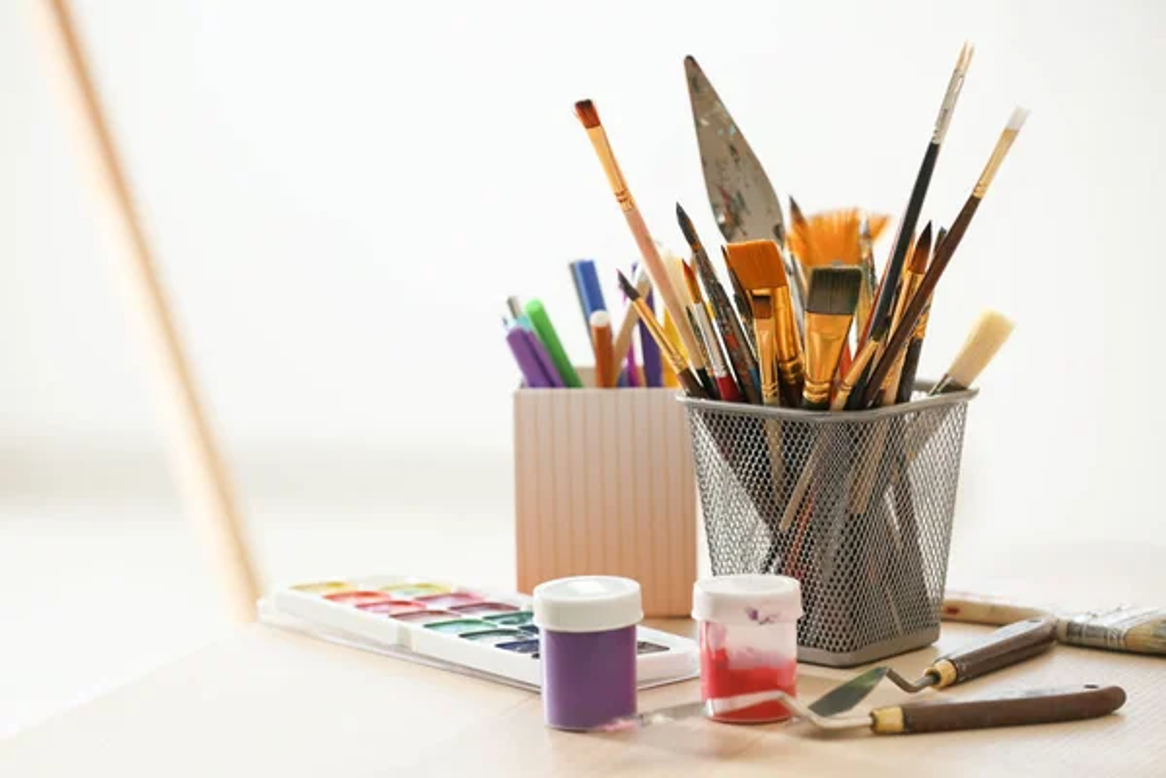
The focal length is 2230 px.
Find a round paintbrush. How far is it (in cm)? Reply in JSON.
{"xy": [941, 261], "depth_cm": 75.3}
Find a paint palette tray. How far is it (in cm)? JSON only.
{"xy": [451, 627], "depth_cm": 78.6}
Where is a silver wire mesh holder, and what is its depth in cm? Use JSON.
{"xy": [836, 514], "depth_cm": 76.6}
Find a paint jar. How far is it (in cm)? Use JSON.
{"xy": [587, 648], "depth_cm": 70.4}
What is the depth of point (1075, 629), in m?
0.794
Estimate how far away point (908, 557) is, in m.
0.790
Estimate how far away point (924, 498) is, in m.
0.793
